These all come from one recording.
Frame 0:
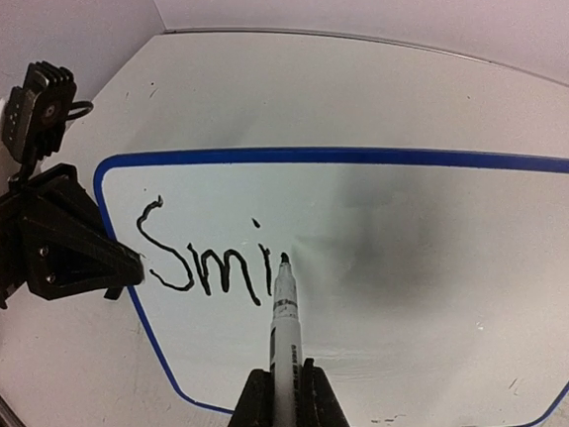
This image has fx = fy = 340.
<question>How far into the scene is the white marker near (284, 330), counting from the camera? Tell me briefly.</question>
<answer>The white marker near (284, 330) sits about 10.5 cm away.</answer>
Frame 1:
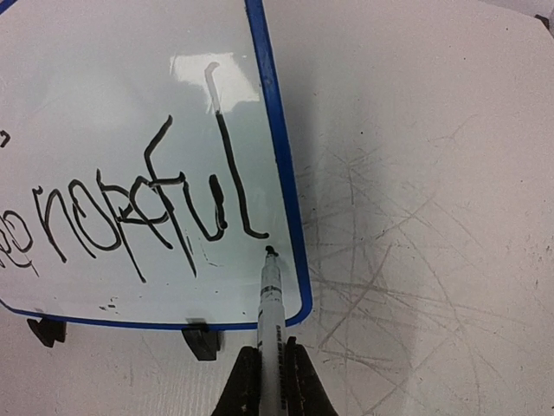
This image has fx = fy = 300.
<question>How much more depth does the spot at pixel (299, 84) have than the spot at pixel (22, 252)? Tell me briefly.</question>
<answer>The gap is 12.4 cm.</answer>
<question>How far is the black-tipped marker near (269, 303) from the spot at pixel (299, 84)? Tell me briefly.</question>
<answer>Around 23.8 cm, point to point.</answer>
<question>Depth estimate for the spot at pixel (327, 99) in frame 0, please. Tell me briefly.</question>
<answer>Looks like 43.4 cm.</answer>
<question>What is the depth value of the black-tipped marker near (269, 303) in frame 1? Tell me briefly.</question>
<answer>It's 10.6 cm away.</answer>
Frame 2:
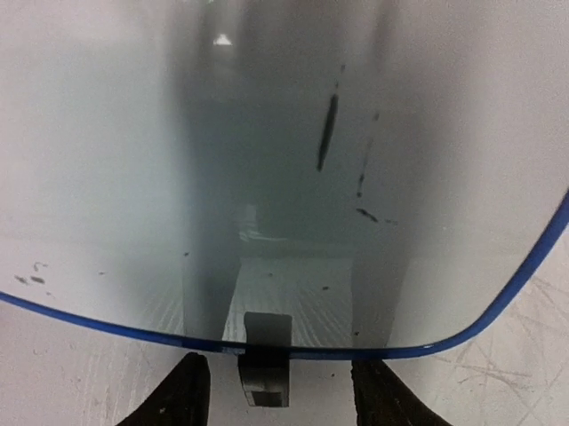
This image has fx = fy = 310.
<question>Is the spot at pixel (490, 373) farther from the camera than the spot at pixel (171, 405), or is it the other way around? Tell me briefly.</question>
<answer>The more distant is the spot at pixel (490, 373).</answer>
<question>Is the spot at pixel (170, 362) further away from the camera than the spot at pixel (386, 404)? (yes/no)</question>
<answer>Yes.</answer>
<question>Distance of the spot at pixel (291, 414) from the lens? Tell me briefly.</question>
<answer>9.7 cm, roughly.</answer>
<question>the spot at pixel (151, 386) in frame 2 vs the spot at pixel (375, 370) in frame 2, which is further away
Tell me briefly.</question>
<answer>It's the spot at pixel (151, 386) in frame 2.</answer>
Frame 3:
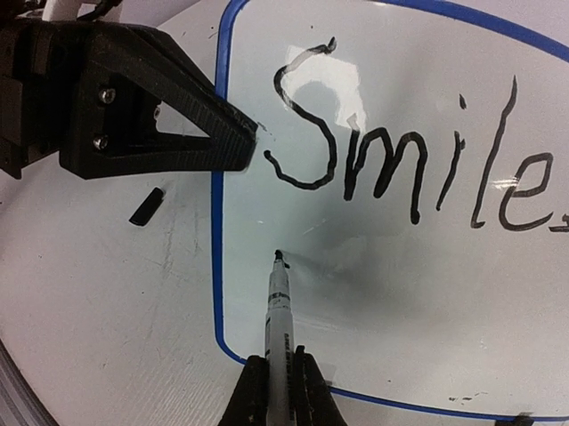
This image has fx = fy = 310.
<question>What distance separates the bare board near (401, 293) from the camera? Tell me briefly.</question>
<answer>Close to 12.9 cm.</answer>
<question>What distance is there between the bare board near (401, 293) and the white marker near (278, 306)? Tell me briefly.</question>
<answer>It comes to 6.0 cm.</answer>
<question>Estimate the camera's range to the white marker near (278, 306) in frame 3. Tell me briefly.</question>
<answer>It's roughly 10.4 cm from the lens.</answer>
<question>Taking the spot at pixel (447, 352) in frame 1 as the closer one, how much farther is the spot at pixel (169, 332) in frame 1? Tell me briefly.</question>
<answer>My estimate is 3.8 cm.</answer>
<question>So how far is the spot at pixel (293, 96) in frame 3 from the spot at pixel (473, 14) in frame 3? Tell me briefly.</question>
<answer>Estimated: 7.2 cm.</answer>
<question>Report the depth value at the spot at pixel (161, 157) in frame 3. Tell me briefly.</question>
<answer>11.7 cm.</answer>
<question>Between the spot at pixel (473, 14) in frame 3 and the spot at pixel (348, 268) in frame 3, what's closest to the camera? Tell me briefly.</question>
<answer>Pretty sure it's the spot at pixel (473, 14) in frame 3.</answer>
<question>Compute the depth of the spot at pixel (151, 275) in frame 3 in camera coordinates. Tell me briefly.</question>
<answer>It's 24.2 cm away.</answer>
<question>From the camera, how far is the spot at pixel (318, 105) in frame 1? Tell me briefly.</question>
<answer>About 26.5 cm from the camera.</answer>
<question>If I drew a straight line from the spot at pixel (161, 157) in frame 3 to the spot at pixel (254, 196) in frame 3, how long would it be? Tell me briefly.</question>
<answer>I'd say 4.2 cm.</answer>
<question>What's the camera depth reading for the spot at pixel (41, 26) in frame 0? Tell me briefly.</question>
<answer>Maybe 42.4 cm.</answer>
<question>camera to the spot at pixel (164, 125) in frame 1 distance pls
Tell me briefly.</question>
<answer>The depth is 10.9 cm.</answer>
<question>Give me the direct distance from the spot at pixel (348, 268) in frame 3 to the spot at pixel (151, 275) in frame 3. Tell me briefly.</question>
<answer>About 18.2 cm, straight-line.</answer>
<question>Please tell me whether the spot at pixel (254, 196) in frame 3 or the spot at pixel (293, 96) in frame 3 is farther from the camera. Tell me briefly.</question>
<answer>The spot at pixel (254, 196) in frame 3 is more distant.</answer>
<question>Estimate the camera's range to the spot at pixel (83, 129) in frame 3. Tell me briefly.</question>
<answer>That's 10.4 cm.</answer>
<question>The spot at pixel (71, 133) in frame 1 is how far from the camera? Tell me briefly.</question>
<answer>It's about 11.1 cm away.</answer>
